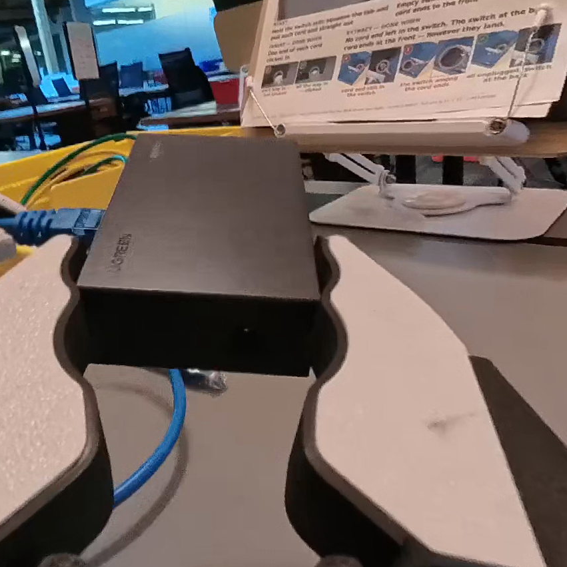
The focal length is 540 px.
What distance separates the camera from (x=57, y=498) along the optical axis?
2.53 inches

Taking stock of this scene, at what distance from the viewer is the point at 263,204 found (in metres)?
0.137

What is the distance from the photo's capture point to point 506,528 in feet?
0.230

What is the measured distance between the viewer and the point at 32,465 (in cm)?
6.7

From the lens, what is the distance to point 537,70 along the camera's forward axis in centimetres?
40.9

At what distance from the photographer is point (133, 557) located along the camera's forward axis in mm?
202

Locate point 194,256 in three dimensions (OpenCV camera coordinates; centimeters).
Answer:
(-2.2, -0.6, 11.8)

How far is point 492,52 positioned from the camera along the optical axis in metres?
0.432

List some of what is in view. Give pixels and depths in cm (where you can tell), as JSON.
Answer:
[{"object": "yellow bin", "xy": [74, 187], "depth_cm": 40.6}, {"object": "cord", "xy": [163, 454]}, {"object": "plug", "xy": [56, 222]}]

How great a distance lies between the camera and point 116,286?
10.8 centimetres

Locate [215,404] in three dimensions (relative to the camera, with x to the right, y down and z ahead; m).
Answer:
(-0.042, 0.066, 0.293)

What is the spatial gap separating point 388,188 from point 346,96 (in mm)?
171
